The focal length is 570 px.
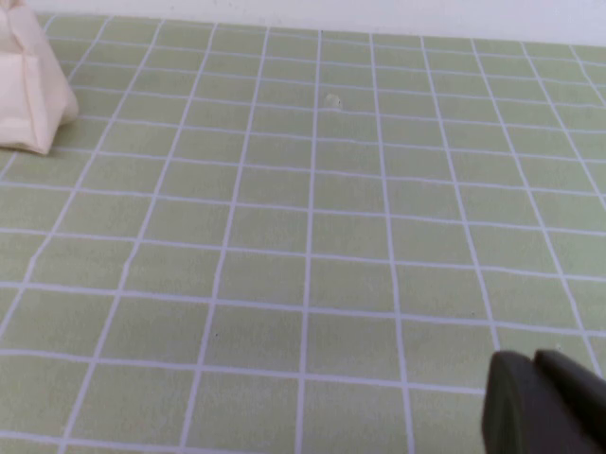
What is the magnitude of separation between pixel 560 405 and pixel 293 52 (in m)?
0.418

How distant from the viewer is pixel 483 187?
1.174ft

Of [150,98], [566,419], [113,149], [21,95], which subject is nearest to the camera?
[566,419]

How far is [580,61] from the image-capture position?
49.0 cm

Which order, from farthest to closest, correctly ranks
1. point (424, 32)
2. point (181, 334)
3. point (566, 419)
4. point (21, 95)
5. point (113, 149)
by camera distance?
point (424, 32) > point (113, 149) > point (21, 95) > point (181, 334) > point (566, 419)

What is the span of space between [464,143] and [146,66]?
240 millimetres

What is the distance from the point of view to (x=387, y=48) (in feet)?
1.582

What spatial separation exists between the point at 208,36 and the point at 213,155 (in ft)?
0.539

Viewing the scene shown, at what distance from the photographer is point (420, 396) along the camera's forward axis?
0.251 meters

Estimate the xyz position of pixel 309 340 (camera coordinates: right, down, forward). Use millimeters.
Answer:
(4, 47, 267)

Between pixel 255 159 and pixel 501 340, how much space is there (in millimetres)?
181

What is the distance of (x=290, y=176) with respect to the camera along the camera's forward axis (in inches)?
13.86

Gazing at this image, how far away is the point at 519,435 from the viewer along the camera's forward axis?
8.5 centimetres

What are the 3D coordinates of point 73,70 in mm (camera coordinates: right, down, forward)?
(-167, -124, 426)

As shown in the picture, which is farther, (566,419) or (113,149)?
(113,149)

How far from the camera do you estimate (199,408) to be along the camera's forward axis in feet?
0.784

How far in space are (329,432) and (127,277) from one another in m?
0.125

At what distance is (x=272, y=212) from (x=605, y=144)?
245 millimetres

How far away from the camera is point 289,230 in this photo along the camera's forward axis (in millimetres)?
318

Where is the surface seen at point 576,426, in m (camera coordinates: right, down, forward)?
(0.041, 0.028, 0.086)

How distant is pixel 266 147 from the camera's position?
14.63 inches

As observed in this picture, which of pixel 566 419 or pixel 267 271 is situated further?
pixel 267 271
